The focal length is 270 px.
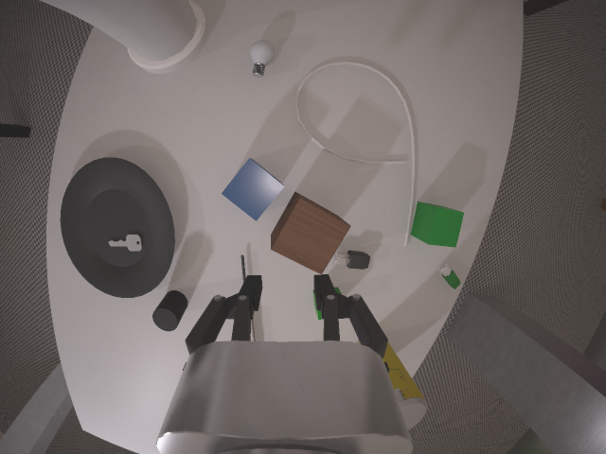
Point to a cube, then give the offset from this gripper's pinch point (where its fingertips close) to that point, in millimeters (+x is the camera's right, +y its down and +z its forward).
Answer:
(253,189), offset (-33, -70, 49)

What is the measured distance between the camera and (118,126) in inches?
9.32

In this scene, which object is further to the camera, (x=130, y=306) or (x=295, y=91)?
(x=130, y=306)

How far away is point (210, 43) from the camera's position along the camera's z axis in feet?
0.755

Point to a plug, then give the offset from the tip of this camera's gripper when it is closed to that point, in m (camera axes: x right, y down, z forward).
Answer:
(352, 259), offset (0.064, -0.003, 0.103)

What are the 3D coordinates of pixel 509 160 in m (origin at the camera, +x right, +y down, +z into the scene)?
(1.149, -0.371, 1.175)

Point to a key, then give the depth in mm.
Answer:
[129, 242], 261 mm

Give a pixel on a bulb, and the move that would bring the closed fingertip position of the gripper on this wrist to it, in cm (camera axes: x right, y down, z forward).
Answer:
(261, 56), offset (-2.9, -20.0, 3.7)

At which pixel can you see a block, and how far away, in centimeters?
(308, 234), 23.6 centimeters

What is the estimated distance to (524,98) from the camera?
1.102 meters

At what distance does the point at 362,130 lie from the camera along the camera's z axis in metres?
0.272

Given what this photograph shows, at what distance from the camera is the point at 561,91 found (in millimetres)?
1118

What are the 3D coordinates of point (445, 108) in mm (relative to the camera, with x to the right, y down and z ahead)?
(171, -143, 275)

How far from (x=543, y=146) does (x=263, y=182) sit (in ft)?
6.153

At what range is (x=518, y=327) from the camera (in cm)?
91.6

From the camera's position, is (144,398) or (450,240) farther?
(144,398)

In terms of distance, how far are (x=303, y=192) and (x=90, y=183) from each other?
242 mm

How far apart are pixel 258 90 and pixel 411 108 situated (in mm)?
170

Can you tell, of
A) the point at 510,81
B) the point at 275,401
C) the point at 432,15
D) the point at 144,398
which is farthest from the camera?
the point at 144,398

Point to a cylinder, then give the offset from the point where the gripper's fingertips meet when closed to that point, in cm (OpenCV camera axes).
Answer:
(170, 310), offset (-12.5, 4.9, 6.3)

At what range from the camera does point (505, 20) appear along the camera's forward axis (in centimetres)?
25.0

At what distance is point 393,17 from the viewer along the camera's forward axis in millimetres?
242

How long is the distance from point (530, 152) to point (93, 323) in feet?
6.465
